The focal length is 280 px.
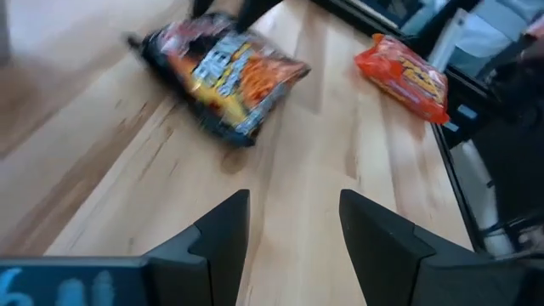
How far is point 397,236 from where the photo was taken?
6.9cm

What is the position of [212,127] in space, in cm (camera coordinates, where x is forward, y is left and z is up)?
(20.1, 4.4, 2.0)

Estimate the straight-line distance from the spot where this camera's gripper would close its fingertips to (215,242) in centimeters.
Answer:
5.1

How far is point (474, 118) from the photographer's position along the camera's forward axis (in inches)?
22.83

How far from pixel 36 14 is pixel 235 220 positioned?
0.239 meters

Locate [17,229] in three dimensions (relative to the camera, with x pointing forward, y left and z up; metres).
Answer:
(0.124, 0.116, -0.033)

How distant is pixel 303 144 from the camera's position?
247 millimetres

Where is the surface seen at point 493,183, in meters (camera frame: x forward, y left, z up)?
(2.337, -1.884, -0.239)

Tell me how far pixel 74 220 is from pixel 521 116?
0.760 m

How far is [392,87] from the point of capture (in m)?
0.379

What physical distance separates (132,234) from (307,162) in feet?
0.467

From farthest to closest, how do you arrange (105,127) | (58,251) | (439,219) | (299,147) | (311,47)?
1. (311,47)
2. (439,219)
3. (299,147)
4. (105,127)
5. (58,251)

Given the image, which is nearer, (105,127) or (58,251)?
(58,251)

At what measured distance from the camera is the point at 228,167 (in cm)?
19.6

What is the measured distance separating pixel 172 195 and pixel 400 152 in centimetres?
25.6

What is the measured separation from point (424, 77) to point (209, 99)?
0.342m

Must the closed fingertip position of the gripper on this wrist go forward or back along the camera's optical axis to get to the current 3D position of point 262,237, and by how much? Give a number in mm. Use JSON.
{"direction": "forward", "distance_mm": 66}

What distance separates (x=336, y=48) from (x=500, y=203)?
2.481m

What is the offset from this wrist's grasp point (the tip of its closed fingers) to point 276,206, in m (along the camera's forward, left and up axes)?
(0.084, 0.008, -0.017)

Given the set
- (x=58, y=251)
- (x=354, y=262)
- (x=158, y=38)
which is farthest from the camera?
(x=158, y=38)

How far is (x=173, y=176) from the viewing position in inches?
6.82

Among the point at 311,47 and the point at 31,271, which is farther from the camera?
the point at 311,47

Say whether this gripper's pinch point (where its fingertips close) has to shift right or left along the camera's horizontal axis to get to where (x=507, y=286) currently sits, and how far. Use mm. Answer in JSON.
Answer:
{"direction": "right", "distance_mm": 24}

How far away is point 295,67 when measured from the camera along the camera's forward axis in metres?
0.248

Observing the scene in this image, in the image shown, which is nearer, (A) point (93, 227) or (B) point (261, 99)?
(A) point (93, 227)

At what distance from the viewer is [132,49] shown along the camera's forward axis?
22.3 centimetres

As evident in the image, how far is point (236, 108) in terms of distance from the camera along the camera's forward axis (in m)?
0.197
